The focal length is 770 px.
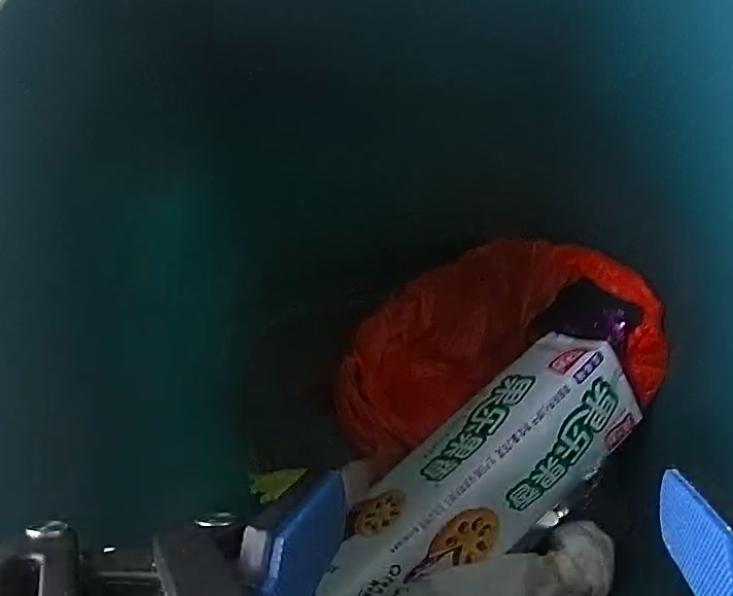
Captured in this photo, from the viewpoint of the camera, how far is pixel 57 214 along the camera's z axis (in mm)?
162

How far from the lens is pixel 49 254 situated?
16.0 centimetres

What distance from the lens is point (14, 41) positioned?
0.132m

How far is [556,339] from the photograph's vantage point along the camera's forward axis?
31.0 cm

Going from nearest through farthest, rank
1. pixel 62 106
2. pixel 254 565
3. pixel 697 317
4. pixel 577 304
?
pixel 254 565 → pixel 62 106 → pixel 697 317 → pixel 577 304

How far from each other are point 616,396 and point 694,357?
0.038 metres

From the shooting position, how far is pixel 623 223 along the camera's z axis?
0.957 ft

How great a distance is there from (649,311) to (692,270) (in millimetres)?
37

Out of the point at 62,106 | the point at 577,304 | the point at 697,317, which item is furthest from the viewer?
the point at 577,304

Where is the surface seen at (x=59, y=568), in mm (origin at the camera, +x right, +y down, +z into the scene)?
(-40, 33, 88)

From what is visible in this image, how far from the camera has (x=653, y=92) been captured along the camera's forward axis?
225mm

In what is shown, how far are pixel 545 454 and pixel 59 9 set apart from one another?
0.237 m

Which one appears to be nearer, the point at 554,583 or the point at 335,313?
the point at 554,583

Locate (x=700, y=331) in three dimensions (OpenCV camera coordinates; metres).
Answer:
(0.123, 0.013, 0.268)

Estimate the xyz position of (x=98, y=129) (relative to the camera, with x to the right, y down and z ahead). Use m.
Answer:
(-0.065, -0.039, 0.173)

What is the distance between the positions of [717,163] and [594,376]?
0.344 ft

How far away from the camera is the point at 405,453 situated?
32.2cm

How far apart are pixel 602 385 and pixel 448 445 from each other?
67mm

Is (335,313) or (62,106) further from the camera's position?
(335,313)

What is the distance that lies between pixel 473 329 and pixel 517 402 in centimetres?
4.1

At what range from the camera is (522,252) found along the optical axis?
0.322 metres

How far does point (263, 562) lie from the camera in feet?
0.329

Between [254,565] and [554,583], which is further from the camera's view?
[554,583]
